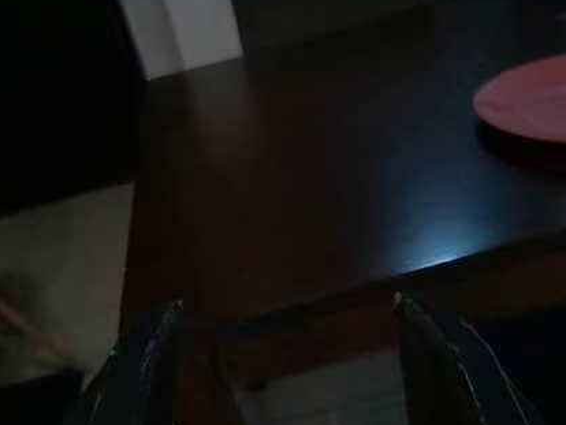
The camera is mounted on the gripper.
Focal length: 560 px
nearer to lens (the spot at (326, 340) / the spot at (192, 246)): the spot at (326, 340)
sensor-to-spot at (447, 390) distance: 3.3 inches
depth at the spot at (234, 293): 13.6 inches
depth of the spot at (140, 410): 2.9 inches
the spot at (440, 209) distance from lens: 14.9 inches
